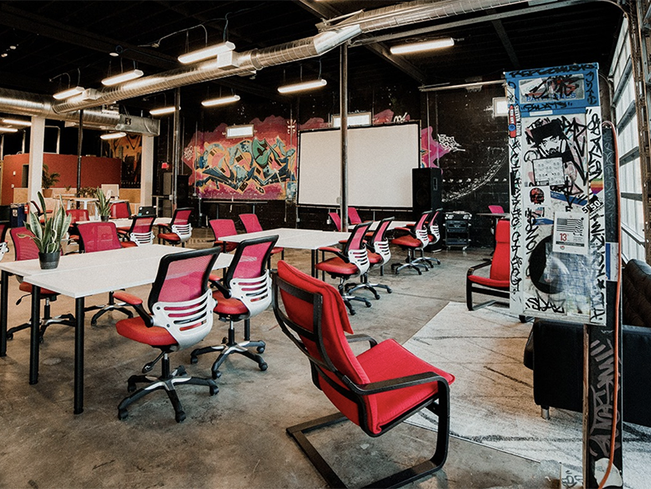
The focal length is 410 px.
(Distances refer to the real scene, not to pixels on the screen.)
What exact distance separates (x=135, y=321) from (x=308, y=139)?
975 centimetres

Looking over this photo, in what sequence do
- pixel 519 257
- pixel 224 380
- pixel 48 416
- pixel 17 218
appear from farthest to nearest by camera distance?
pixel 17 218 → pixel 224 380 → pixel 48 416 → pixel 519 257

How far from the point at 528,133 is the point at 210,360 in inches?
109

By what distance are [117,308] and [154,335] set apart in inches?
87.0

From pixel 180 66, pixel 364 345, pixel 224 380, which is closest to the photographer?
pixel 224 380

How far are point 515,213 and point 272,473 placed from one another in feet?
5.05

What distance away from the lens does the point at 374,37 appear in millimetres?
7104

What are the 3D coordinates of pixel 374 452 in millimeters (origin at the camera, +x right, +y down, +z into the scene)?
(247, 1036, 2026)

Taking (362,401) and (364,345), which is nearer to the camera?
(362,401)

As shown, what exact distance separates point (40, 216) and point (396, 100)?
8490 millimetres

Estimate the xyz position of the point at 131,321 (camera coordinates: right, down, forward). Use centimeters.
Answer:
(-122, 48, 258)

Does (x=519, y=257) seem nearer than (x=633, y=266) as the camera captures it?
Yes

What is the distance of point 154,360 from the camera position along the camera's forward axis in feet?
9.90

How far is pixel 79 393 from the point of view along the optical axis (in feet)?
7.82

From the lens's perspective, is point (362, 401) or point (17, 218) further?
point (17, 218)

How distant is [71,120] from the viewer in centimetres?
1163

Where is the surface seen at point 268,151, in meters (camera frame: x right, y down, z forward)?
(-1.77, -2.90, 12.74)

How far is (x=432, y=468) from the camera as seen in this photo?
183 centimetres

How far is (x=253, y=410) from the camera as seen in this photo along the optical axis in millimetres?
2438

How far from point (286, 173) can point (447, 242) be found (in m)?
5.45

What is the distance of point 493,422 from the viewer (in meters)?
2.30

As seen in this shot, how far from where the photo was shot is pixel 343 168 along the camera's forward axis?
7.56 metres

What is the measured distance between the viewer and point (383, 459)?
1.98m
